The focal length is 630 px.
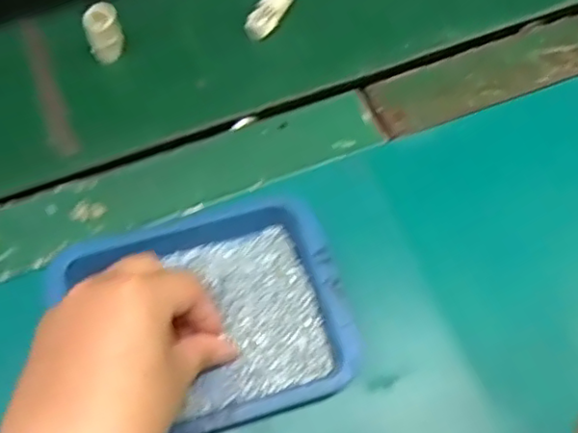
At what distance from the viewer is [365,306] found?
0.391m

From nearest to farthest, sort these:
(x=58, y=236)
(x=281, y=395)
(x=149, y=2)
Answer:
(x=281, y=395) → (x=58, y=236) → (x=149, y=2)

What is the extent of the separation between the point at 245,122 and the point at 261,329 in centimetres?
16.1

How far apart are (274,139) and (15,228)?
172mm

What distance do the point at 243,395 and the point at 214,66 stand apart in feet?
0.823

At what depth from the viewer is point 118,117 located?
448mm

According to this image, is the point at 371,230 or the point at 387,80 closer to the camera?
the point at 371,230

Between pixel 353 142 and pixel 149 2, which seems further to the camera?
pixel 149 2

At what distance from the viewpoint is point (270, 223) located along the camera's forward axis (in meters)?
0.388

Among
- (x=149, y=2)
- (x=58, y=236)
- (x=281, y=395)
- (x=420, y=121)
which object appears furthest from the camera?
(x=149, y=2)

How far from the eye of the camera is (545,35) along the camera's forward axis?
0.476 metres

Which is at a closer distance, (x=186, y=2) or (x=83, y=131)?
(x=83, y=131)

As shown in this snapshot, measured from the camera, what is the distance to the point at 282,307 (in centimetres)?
36.2

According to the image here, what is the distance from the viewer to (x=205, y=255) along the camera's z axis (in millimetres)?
380

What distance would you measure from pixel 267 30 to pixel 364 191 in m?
0.151

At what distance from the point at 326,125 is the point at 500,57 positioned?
14.5 cm

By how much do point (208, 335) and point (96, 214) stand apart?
119 mm

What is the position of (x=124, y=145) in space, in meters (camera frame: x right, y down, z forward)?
(-0.113, -0.049, 0.432)

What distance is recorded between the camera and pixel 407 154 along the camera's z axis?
419 mm

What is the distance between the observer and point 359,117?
43.1cm

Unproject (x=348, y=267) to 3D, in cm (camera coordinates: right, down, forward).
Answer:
(3.7, 3.2, 39.4)

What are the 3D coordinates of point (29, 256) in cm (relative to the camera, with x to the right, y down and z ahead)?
(-15.5, 2.4, 37.7)

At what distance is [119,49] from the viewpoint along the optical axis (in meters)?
0.450
